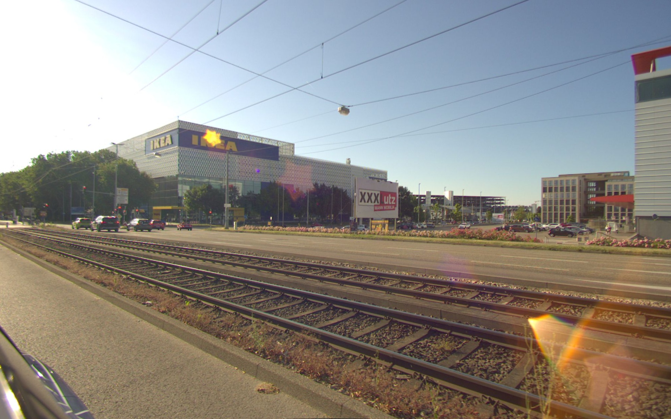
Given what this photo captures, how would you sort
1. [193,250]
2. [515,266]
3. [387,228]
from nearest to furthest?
[515,266] → [193,250] → [387,228]

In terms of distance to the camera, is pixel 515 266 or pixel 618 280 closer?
pixel 618 280

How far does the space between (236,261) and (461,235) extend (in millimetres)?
21248

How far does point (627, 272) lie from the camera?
9999 mm

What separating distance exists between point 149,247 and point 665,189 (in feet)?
221

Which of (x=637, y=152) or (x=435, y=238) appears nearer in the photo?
(x=435, y=238)

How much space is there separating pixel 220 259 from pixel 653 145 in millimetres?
66166

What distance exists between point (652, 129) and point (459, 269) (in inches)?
2461

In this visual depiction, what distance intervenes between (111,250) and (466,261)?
16.3 meters

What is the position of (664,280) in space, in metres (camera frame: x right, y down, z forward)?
(8.29, 1.73, 8.66)

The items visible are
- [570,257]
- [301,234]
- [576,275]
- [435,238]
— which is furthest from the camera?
[301,234]

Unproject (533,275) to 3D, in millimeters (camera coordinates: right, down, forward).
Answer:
(5510, 1767, 9439)

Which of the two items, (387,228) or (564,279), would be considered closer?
(564,279)

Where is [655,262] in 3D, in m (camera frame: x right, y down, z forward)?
(12.27, 1.97, 13.17)

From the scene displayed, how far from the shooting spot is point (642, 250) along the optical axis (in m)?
17.4

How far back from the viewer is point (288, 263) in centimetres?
1191

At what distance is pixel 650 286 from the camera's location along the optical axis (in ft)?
25.4

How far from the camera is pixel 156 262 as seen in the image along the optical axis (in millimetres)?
11986

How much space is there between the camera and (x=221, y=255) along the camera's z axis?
580 inches

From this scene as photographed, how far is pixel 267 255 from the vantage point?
14.6 m

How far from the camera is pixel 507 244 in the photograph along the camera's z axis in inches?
849

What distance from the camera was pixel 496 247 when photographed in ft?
69.4

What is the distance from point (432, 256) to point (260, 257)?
6915 mm
